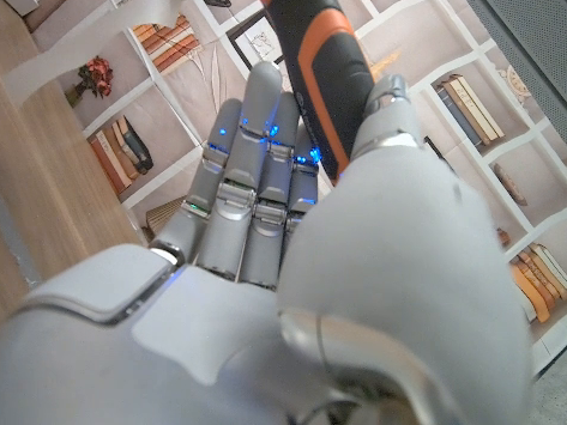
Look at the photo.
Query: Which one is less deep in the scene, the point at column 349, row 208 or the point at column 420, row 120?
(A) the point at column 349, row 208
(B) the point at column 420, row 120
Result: A
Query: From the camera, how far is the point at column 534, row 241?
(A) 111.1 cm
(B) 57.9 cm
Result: B
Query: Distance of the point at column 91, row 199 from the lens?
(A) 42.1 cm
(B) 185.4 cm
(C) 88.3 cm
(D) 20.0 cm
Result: A
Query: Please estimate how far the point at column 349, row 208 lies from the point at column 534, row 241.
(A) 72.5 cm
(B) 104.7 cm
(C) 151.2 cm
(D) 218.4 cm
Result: A
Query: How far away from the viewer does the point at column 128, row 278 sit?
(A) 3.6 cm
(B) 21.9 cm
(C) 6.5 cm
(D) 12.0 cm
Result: C
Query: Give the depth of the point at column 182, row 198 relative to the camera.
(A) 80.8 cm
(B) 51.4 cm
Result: B
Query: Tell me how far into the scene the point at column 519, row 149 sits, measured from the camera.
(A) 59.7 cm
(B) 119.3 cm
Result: A
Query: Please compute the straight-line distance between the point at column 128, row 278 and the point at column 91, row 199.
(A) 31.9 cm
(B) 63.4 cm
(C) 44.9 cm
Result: C
